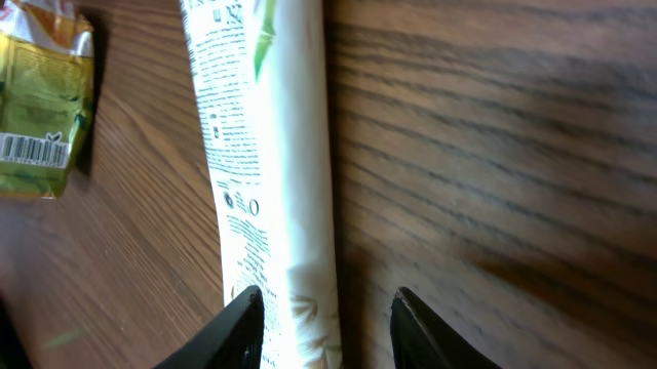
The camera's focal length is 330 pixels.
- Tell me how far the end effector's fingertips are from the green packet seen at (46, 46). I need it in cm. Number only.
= 23.8
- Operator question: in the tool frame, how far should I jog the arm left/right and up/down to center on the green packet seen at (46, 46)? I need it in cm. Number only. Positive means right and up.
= [-17.4, 6.3]
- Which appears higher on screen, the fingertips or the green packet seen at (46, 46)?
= the green packet seen at (46, 46)
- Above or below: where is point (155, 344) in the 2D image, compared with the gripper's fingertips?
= below
